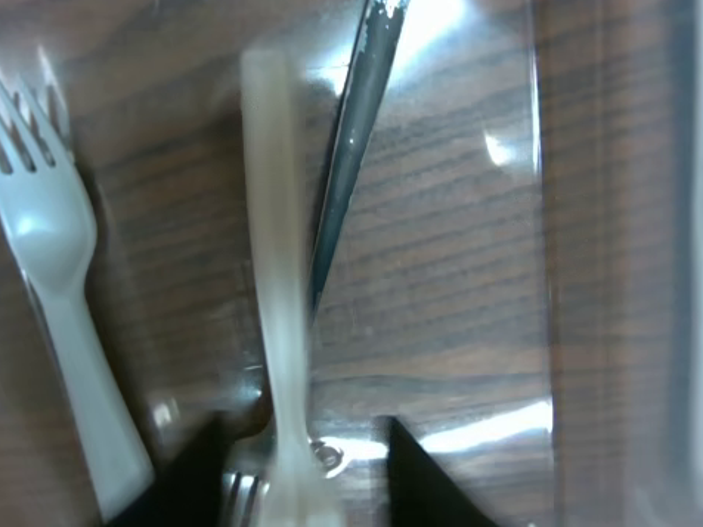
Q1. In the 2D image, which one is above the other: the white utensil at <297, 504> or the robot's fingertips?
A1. The robot's fingertips.

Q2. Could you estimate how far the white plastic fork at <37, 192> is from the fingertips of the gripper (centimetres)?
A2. 10.6 centimetres.

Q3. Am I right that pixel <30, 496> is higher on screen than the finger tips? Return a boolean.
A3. False.

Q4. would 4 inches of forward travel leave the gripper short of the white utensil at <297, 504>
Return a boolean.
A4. False

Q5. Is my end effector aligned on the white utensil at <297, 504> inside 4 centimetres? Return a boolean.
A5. False

